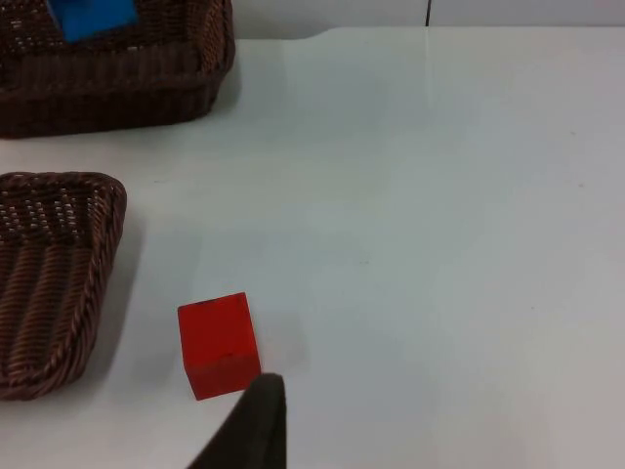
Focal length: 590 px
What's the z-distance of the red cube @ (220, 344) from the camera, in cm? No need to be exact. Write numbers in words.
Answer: thirty-nine centimetres
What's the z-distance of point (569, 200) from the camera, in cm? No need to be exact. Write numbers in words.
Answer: fifty-three centimetres
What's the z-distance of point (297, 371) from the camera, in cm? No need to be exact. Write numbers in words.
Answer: forty-three centimetres
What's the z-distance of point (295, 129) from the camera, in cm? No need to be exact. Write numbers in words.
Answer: sixty-one centimetres
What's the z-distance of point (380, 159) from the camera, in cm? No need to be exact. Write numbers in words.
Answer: fifty-seven centimetres
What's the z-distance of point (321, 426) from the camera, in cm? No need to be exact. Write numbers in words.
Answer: forty centimetres
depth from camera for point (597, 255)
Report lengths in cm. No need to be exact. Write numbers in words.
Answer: forty-nine centimetres
